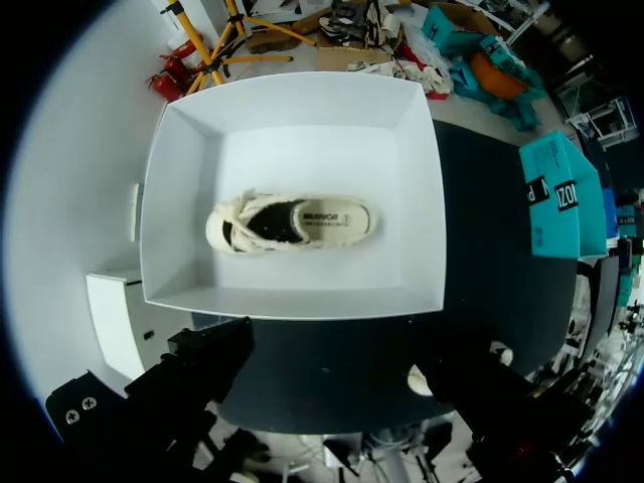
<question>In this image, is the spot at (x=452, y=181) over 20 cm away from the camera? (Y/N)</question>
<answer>Y</answer>
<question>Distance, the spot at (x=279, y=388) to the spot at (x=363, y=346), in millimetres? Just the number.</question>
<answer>190</answer>
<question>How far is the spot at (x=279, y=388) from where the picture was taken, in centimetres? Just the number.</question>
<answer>34</answer>
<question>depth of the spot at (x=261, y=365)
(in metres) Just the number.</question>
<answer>0.34</answer>
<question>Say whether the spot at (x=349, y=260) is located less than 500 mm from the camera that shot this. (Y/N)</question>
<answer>Y</answer>
